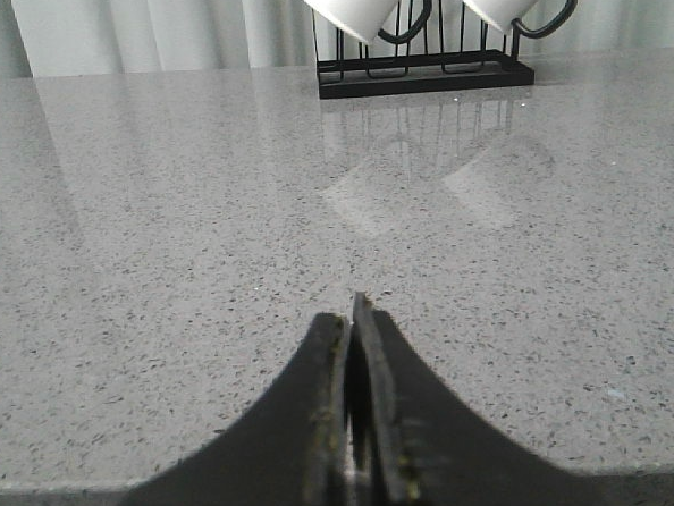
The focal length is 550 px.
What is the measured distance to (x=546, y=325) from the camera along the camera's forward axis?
23.5 centimetres

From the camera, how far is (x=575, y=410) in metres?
0.195

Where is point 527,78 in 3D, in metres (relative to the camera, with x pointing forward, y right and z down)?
(0.577, 0.200, -0.184)

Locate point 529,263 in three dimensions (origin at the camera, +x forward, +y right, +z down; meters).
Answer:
(0.277, 0.096, 0.005)

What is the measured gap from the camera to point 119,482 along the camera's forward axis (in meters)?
0.184

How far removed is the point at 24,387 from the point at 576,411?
20.6cm

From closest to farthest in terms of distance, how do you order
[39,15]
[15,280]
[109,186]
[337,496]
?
[337,496], [15,280], [109,186], [39,15]

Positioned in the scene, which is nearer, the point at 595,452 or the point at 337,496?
the point at 337,496

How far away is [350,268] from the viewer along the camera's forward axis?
0.283m

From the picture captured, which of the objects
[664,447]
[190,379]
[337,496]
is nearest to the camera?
[337,496]

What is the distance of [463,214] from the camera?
32.7cm

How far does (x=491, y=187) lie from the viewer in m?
0.358

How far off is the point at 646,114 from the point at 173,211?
39.9 cm

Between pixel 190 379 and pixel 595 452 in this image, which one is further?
pixel 190 379

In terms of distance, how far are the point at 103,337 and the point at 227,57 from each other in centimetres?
60.6

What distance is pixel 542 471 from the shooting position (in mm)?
64

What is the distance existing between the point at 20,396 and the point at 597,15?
780 mm

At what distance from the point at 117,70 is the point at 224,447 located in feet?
2.683

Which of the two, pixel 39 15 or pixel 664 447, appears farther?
pixel 39 15

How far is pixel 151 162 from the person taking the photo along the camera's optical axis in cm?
43.7

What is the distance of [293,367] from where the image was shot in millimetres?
94

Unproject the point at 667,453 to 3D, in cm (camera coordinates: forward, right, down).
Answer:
(17.8, 10.4, 6.3)

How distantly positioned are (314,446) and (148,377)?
17.3cm
